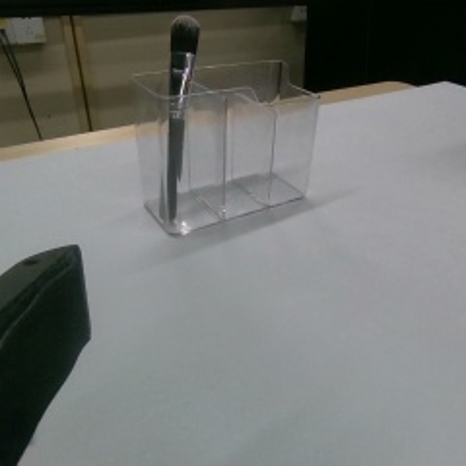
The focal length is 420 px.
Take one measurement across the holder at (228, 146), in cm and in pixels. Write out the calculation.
Actual span ≈ 13.1 cm
Opposite edges: (139, 156), (313, 139)
Span in the image = √((313 - 139)² + (156 - 139)²) = 175 px
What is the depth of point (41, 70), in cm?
132.5
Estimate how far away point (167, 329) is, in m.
0.230
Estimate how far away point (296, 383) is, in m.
0.204
